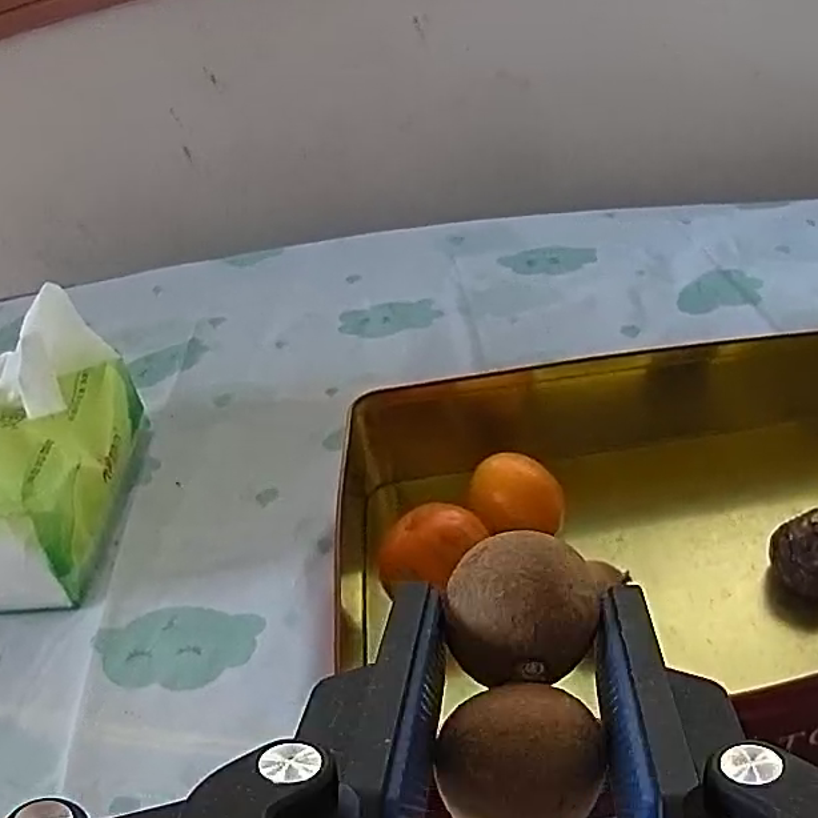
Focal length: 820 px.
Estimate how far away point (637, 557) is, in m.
0.311
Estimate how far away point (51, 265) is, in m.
0.751
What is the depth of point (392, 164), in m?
0.720
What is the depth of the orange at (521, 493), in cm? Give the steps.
Physical size ≈ 3.6 cm
Opposite edges: (468, 492), (562, 494)
Size in pixels = √((562 − 468)² + (494 − 492)²) = 94 px
Depth = focal length × physical size ÷ size in pixels = 820 × 3.6 ÷ 94 = 31.4 cm
